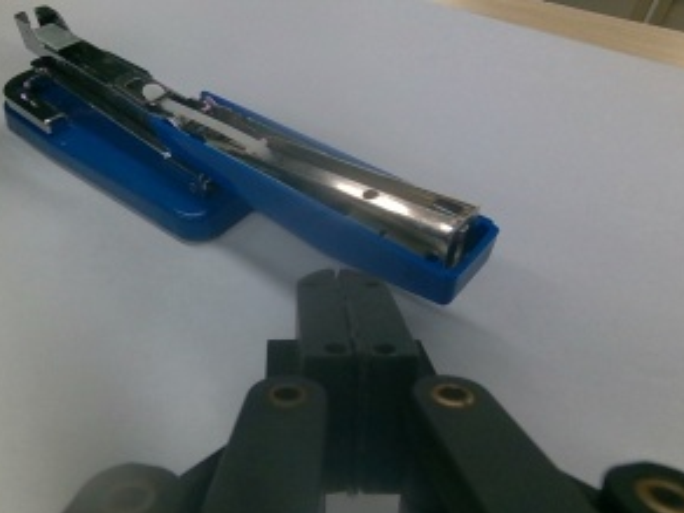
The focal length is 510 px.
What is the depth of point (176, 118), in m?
0.171
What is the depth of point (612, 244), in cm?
16.9
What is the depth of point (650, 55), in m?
0.296
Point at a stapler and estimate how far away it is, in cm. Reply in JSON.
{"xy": [190, 158], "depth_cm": 16.6}
